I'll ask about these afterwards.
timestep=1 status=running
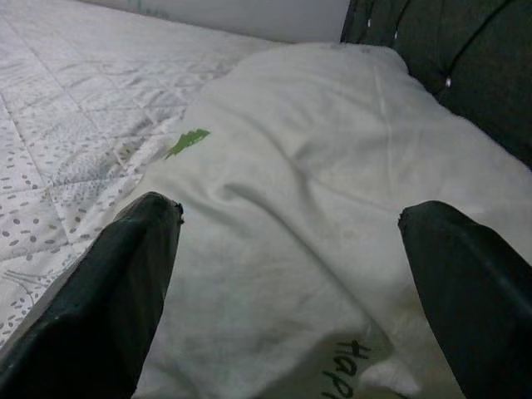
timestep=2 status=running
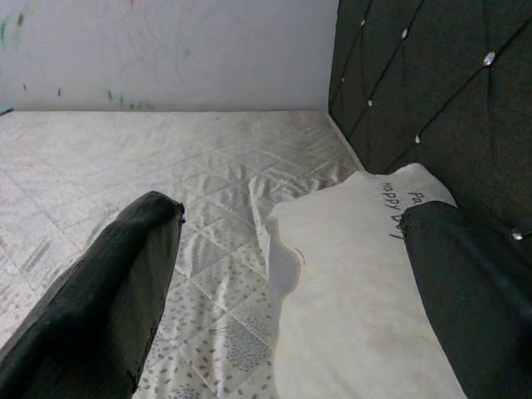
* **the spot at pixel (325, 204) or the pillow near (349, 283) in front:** the pillow near (349, 283)
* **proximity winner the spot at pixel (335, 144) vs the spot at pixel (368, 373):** the spot at pixel (368, 373)
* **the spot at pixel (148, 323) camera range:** 7.9 cm
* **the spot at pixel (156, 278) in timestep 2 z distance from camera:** 8.2 cm
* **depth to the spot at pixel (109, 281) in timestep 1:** 6.0 cm
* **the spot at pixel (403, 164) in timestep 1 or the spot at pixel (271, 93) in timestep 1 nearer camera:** the spot at pixel (403, 164) in timestep 1
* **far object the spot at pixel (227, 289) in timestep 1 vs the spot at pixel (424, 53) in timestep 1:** the spot at pixel (424, 53) in timestep 1
